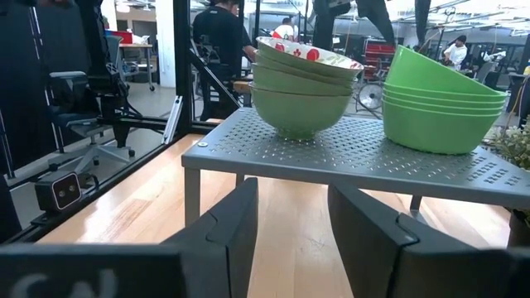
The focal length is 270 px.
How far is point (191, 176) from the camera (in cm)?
25.0
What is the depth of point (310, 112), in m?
0.286
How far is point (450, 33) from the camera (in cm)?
308.7
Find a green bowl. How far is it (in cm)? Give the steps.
Position in the image: (427, 131)
Edge pixels: (437, 153), (441, 112)
Size in the image = √((441 - 437)² + (153 - 112)²) = 41 px
True size ≈ 4.4 cm
Distance = focal length × true size / size in the image = 270 × 4.4 / 41 = 29.0 cm
